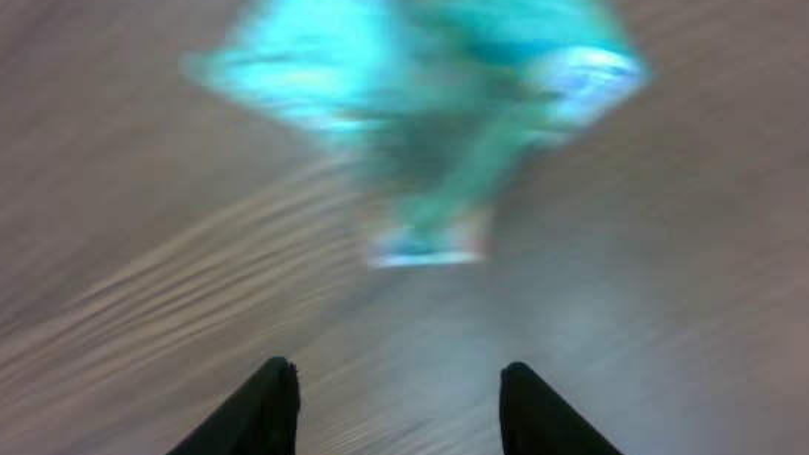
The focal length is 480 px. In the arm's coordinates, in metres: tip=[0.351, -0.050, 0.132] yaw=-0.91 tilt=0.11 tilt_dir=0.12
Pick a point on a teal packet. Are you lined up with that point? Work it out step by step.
Teal packet: pixel (522, 2)
Where the gripper would land: (396, 182)
Gap right in the image ≈ 0.055 m
Gap up in the image ≈ 0.080 m
Image right, in the arm's axes = (cos(yaw), sin(yaw)) = (cos(-0.91), sin(-0.91)) = (0.614, -0.790)
Image up, in the arm's axes = (-sin(yaw), cos(yaw)) = (0.790, 0.614)
Move = gap right · image right + gap up · image up = 0.055 · (0.614, -0.790) + 0.080 · (0.790, 0.614) = (0.097, 0.006) m
New position = tip + move = (0.351, -0.050) + (0.097, 0.006) = (0.448, -0.044) m
Distance to move = √(0.097² + 0.006²) = 0.097 m
Lined up (within 0.02 m)? 0.097 ≥ 0.02, so no
